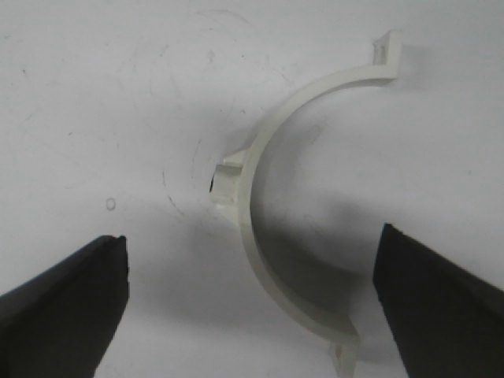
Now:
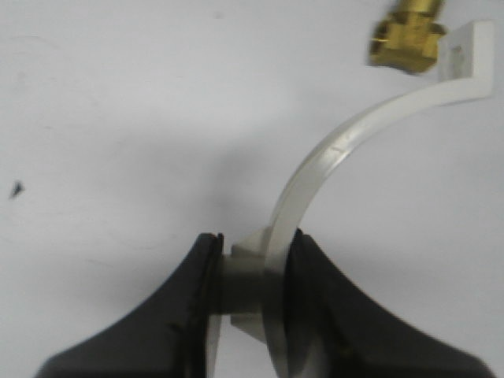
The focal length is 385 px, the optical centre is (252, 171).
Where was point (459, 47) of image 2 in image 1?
moved
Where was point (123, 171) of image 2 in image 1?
[330, 156]
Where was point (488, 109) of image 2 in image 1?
out of view
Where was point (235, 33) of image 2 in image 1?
out of view
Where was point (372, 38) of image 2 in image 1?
out of view
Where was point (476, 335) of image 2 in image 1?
out of view
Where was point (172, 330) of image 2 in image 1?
on the gripper
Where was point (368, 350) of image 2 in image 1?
on the gripper
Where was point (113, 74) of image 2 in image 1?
[321, 44]
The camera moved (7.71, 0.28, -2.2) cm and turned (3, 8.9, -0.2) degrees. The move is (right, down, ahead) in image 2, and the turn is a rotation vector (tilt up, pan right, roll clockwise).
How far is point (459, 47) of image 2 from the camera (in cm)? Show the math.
In image 1: it moved, so can't triangulate
Depth ≈ 12.1 cm
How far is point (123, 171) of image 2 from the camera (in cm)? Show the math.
In image 1: (330, 156)
Lens distortion: small
With the camera's turn undone = (330, 156) rotated by (-3, -8.9, 0.2) degrees = (269, 176)
Disparity in x = 269 - 123 = 146 px
Pixels from centre = 269 - 252 = 17 px
Depth = (focal length · move right - pixels from centre · move ahead) / disparity = (385 · 7.71 - 17 · (-2.2)) / 146 = (2968.35 - (-37.4)) / 146 = 3005.75 / 146 = 20.6 cm
